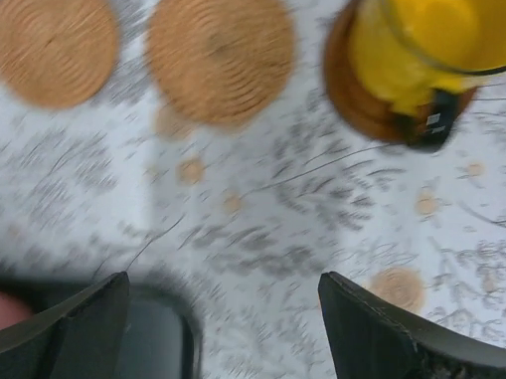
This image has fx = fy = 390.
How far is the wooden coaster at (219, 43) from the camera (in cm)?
27.7
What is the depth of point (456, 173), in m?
0.273
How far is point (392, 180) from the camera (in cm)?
27.7
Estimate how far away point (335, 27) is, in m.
0.265
